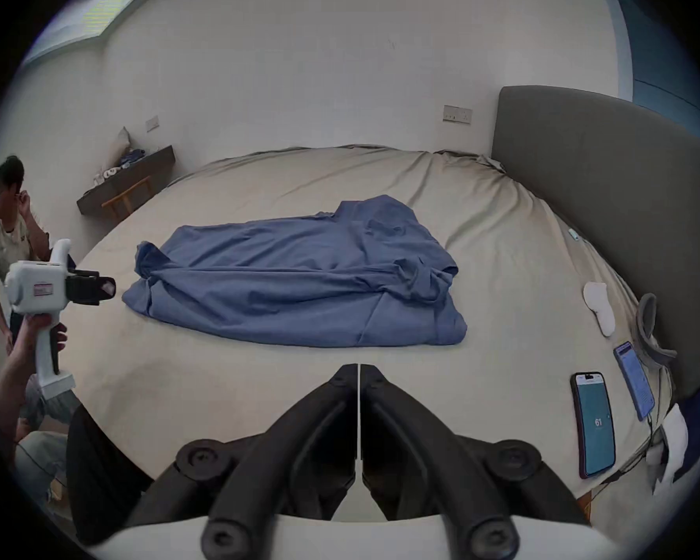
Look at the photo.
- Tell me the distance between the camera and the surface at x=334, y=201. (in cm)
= 58.3
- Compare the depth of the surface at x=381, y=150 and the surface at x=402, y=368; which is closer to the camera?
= surface at x=402, y=368
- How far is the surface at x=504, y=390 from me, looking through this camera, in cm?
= 20.9
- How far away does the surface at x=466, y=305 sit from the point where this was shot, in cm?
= 31.1
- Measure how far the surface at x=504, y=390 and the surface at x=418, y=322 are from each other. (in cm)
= 14.7
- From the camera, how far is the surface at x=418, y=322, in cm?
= 27.8
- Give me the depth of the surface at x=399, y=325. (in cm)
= 27.7
